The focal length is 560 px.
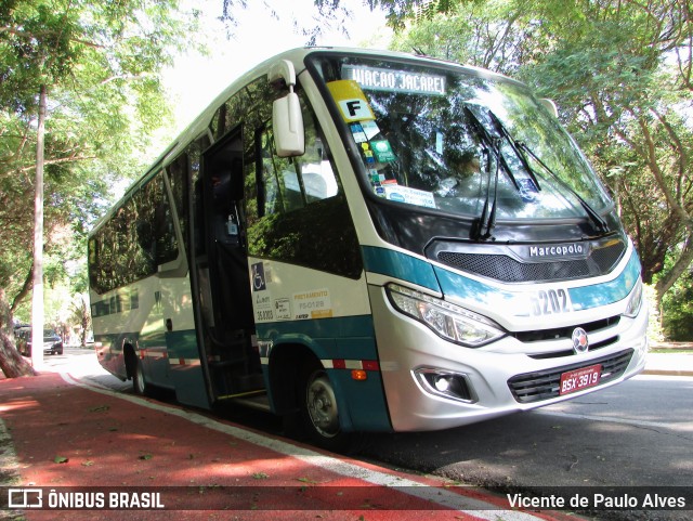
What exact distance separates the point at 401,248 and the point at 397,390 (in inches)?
35.4

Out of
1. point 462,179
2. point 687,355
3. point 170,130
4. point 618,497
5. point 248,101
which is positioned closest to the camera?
point 618,497

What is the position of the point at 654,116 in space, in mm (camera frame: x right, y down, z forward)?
(8827, -4126, 16000)

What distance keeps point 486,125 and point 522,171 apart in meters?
0.48

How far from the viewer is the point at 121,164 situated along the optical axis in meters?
20.2

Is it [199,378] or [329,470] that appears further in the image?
[199,378]

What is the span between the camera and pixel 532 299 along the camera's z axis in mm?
3613

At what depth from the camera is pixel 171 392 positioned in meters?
9.23

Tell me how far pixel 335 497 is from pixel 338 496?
0.02 meters

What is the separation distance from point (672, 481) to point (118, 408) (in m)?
6.26

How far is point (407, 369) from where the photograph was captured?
3.46 m

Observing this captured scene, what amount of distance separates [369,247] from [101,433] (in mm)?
3701

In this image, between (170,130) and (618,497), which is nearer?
(618,497)

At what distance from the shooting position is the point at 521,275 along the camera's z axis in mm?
3676

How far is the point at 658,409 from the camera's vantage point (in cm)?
571

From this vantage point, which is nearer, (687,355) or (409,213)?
(409,213)

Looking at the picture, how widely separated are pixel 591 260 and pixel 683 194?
19.6 m

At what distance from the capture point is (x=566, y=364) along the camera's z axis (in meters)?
3.69

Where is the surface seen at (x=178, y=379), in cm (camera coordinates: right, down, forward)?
(-209, 148, 693)

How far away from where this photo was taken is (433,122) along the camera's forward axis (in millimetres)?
4273

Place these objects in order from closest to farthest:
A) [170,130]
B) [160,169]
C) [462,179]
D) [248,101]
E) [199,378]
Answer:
1. [462,179]
2. [248,101]
3. [199,378]
4. [160,169]
5. [170,130]

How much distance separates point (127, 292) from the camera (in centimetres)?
912

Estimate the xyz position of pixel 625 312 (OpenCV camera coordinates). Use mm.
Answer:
(2044, 381, 4094)
